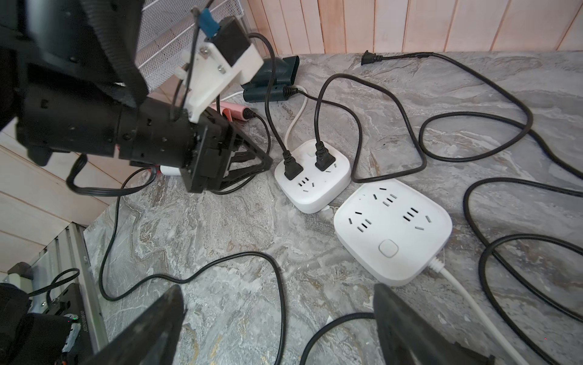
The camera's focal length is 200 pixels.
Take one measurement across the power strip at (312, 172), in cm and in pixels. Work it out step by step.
Real size ≈ 10.1 cm
Endpoints: (293, 150), (334, 198)
Size in the image = √((334 - 293)² + (198 - 150)²) = 63 px
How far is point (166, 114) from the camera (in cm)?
17.1
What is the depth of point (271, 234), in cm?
30.6
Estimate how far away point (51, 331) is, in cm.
29.0
